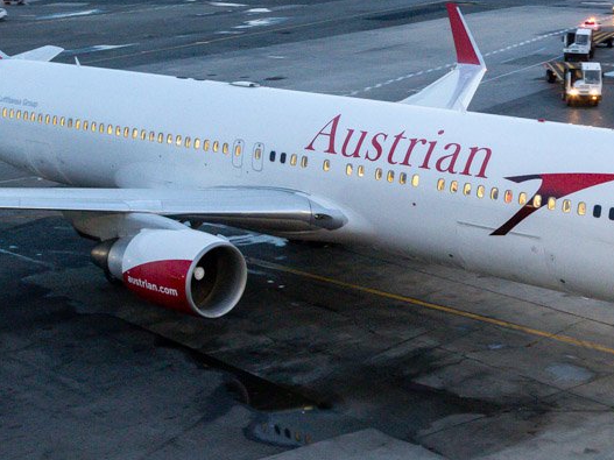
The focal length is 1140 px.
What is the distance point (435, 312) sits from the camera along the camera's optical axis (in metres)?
25.1

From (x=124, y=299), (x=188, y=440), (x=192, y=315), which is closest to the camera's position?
(x=188, y=440)

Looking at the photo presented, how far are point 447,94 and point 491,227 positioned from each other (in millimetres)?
11976

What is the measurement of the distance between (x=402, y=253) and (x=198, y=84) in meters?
8.92

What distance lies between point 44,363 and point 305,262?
802cm

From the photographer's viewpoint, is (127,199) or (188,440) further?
(127,199)

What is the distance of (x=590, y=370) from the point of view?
21542 millimetres

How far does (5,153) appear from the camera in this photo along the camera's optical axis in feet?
109

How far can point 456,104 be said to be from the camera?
32.3 metres

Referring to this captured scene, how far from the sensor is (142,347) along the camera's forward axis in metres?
23.6

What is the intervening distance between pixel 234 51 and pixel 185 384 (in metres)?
49.2

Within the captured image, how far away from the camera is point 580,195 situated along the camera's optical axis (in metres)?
20.6

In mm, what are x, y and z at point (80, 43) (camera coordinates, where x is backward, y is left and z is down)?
(-73302, 14138, -11805)

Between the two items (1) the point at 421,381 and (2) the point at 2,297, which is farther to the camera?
(2) the point at 2,297

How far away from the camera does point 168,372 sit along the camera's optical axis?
22297 millimetres

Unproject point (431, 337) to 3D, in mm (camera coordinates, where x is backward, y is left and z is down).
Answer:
(-23575, -2590, 2216)

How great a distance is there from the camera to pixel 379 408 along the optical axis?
20092mm

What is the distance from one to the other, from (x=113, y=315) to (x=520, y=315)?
29.2 feet

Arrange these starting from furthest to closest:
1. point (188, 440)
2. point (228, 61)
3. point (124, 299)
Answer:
point (228, 61) > point (124, 299) > point (188, 440)

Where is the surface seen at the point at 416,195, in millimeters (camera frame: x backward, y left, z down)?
(-23004, -2227, -708)

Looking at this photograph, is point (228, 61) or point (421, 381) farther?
point (228, 61)

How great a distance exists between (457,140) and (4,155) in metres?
15.5

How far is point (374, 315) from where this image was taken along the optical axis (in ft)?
82.2
